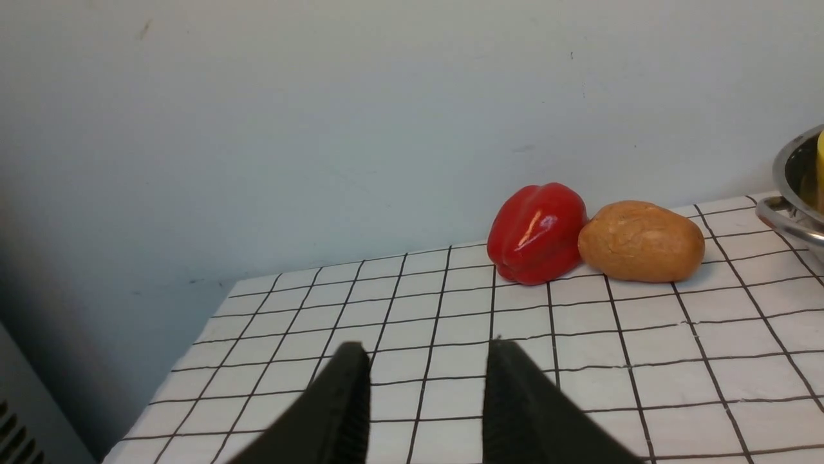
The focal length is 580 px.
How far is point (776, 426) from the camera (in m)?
0.322
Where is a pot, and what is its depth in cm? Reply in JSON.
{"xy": [796, 179], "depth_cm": 43.7}
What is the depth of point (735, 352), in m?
0.378
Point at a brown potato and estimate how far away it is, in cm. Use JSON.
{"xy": [639, 240], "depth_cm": 44.0}
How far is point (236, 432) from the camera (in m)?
0.419
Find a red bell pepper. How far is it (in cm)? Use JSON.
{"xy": [539, 221], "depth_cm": 48.0}
